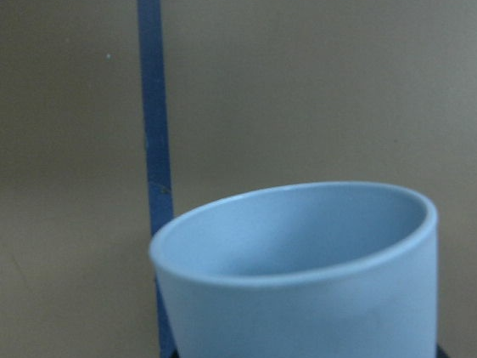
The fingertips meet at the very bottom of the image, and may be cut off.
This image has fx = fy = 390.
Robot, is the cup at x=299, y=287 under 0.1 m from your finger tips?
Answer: Yes.
